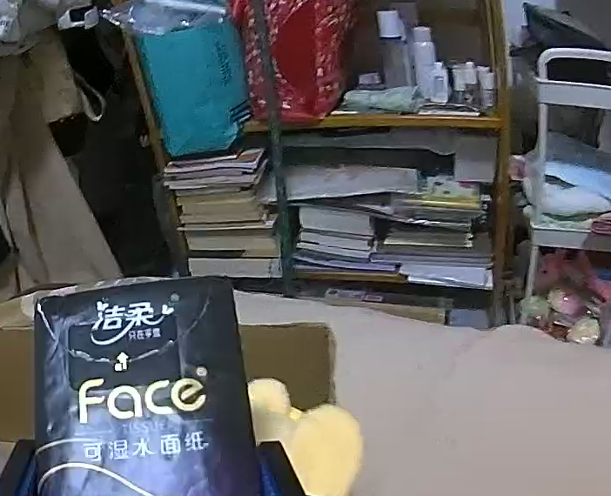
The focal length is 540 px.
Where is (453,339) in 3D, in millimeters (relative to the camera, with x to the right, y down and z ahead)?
(124, 70, 427)

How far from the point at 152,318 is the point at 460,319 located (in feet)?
3.581

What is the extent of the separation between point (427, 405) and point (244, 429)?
0.935 ft

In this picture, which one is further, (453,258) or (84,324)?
(453,258)

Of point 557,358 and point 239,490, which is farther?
point 557,358

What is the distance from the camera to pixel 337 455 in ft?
0.541

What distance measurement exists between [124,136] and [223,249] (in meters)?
0.337

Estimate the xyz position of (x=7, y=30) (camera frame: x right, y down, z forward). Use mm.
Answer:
(-437, -361, 703)

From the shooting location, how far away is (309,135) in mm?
1047

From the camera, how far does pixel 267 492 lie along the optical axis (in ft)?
0.324

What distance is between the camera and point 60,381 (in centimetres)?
10.2

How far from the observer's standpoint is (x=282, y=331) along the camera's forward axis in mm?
263

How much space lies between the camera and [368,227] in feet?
3.577

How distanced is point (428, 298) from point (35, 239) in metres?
0.864

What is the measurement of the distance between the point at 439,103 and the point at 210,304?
0.960 metres

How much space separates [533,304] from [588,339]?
0.138 m

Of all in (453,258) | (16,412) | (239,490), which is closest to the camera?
(239,490)

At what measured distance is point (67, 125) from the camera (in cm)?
104.1

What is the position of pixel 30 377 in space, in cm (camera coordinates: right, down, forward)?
(-16.4, 7.8, 28.8)

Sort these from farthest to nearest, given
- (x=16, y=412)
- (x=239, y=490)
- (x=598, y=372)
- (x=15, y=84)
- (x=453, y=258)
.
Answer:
(x=453, y=258) → (x=15, y=84) → (x=598, y=372) → (x=16, y=412) → (x=239, y=490)

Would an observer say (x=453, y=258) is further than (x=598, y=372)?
Yes

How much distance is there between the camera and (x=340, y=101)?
1014mm

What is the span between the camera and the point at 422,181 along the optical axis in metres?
1.065
